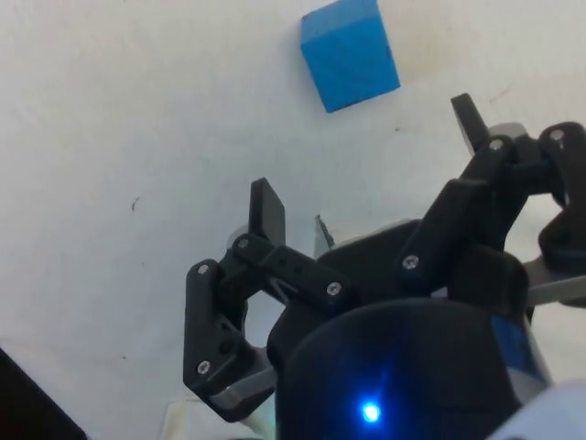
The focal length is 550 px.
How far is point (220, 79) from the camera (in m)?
0.397
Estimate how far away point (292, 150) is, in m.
0.431
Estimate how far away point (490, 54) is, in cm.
37.9
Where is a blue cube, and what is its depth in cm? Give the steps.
Position in the image: (344, 43)
Edge pixels: (308, 65), (386, 37)
Span in the image = sqrt((386 - 308)**2 + (65 - 37)**2) = 83 px
Real span ~ 4.8 cm
Distance from the camera = focal length * real span / span in the image = 550 * 4.8 / 83 = 31.8 cm
